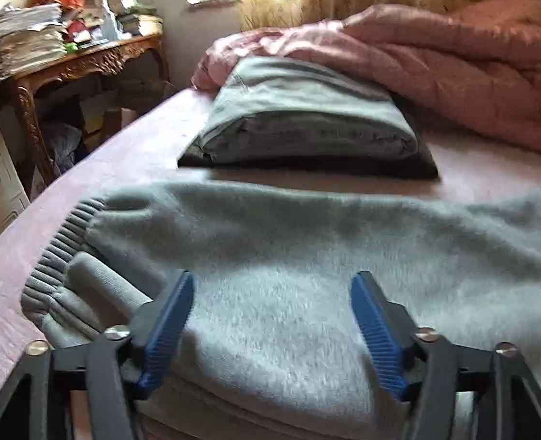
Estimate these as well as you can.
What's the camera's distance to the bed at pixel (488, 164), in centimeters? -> 34.3 centimeters
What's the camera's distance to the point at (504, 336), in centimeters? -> 12.3 centimeters
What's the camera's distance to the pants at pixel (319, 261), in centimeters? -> 20.5 centimeters
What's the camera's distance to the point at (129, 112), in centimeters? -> 101.2 centimeters
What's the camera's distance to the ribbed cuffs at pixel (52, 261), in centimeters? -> 15.5 centimeters
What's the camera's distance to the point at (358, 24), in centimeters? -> 43.8 centimeters
